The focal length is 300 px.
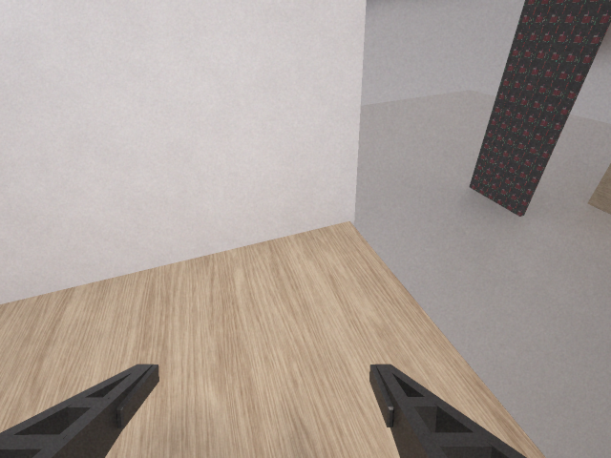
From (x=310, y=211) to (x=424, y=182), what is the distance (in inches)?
86.53

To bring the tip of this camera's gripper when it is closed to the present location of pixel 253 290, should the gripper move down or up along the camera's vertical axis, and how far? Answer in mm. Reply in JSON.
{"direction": "down", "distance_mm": 60}

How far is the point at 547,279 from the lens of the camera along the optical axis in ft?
5.252

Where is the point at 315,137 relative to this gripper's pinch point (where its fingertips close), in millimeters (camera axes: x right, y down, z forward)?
(30, -207, 439)

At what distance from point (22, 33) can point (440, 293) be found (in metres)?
1.687

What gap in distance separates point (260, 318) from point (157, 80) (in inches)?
14.65

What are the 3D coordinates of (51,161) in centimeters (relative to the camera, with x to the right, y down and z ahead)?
(-36.1, -9.6, 42.5)

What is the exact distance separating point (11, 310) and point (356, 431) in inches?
22.92

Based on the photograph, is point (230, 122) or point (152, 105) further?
point (230, 122)

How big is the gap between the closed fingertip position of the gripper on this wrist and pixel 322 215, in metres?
0.545

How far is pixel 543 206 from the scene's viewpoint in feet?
7.086

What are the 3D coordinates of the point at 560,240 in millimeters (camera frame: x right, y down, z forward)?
(1574, 74, 1846)

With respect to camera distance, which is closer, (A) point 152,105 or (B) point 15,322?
(A) point 152,105

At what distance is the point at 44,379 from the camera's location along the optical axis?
40.1 cm

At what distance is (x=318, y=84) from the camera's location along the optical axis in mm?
484

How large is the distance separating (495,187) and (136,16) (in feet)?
7.982

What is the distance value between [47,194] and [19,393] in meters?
0.272

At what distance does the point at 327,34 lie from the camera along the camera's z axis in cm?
45.0

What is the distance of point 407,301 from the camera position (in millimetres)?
475

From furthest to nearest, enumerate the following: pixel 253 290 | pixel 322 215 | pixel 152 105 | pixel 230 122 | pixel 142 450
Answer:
pixel 322 215, pixel 253 290, pixel 230 122, pixel 152 105, pixel 142 450

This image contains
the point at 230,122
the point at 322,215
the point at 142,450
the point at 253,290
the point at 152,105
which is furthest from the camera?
the point at 322,215

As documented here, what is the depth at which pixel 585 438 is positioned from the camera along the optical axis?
101.6 centimetres

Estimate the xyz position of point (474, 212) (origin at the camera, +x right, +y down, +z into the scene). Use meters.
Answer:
(1.214, -0.120, 2.146)

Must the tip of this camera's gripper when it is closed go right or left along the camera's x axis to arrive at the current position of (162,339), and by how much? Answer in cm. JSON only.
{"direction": "left", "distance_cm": 19.8}

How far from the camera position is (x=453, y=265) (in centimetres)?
171.9

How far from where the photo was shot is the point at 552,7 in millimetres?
1611
